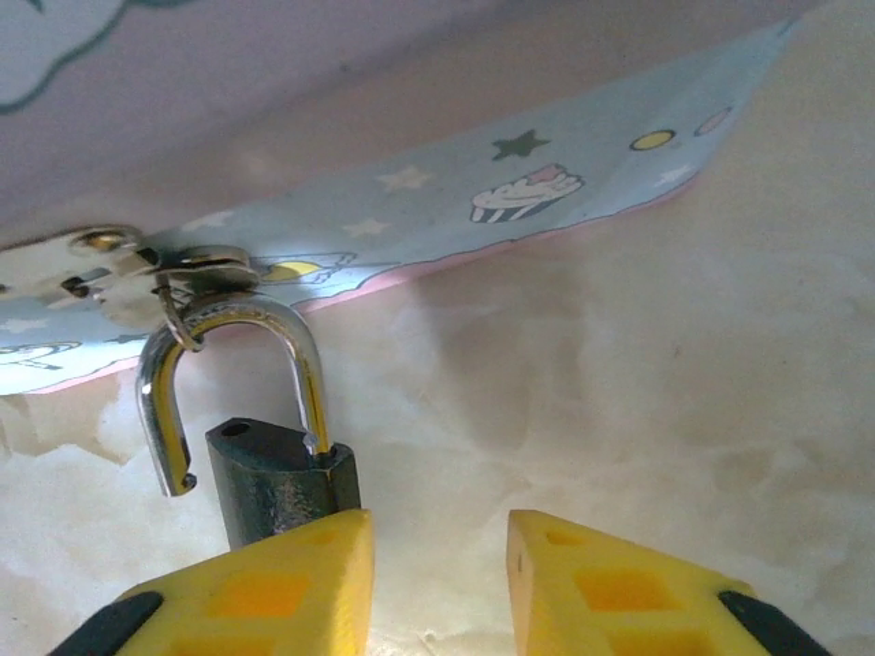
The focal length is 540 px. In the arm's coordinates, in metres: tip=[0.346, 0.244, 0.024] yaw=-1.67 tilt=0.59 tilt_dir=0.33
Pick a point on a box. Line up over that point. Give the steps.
Box: pixel (547, 178)
Going straight down, the gripper lands at: (459, 516)
Gap right in the image ≈ 0.021 m
Gap up in the image ≈ 0.054 m
Image right, in the arm's axes = (cos(yaw), sin(yaw)) = (cos(-1.67), sin(-1.67)) = (-0.099, -0.995)
Image up, in the arm's axes = (-sin(yaw), cos(yaw)) = (0.995, -0.099)
Move = gap right · image right + gap up · image up = 0.021 · (-0.099, -0.995) + 0.054 · (0.995, -0.099) = (0.052, -0.026) m
Goal = tip + move = (0.346, 0.244) + (0.052, -0.026) = (0.398, 0.218) m
Distance to move = √(0.052² + (-0.026)²) = 0.058 m
Lined up to begin with (within 0.02 m)? 0.058 ≥ 0.02, so no
